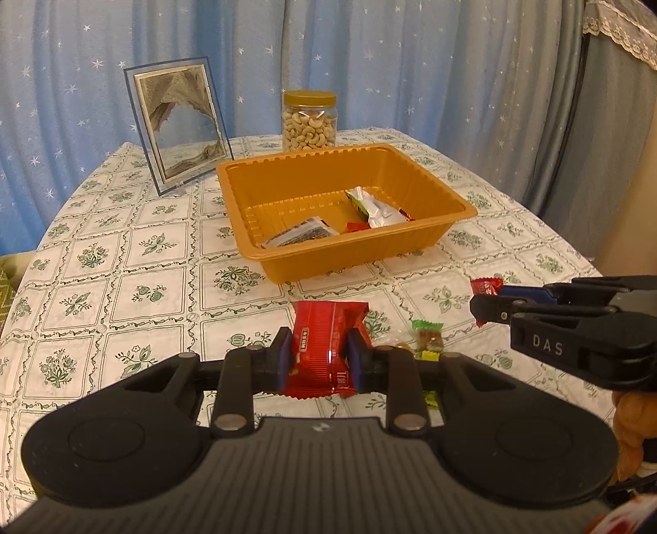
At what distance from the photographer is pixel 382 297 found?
30.1cm

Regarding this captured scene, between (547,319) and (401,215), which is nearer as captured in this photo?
(547,319)

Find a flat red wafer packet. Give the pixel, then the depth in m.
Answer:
(325,349), 0.137 m

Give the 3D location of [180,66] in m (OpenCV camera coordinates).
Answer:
(-0.238, -0.329, 0.405)

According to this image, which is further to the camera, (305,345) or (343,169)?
(343,169)

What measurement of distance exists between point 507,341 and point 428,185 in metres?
0.228

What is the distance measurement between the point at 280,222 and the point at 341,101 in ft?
1.899

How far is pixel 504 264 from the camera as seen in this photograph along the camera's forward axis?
0.349m

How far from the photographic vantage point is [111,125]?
0.605 m

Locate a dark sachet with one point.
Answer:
(300,236)

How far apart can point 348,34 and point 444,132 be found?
49.3 centimetres

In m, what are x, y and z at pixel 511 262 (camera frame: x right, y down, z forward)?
(0.254, 0.003, 0.351)

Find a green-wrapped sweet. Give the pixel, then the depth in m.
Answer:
[428, 337], 0.245 m

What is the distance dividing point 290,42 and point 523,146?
1054mm

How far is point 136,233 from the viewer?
0.363 metres

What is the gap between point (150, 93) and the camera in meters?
0.374

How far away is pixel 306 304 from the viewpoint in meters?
0.157

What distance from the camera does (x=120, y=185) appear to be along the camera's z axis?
0.489 meters

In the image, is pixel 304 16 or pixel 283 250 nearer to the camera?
pixel 283 250

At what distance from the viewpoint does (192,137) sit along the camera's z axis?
46.1 cm
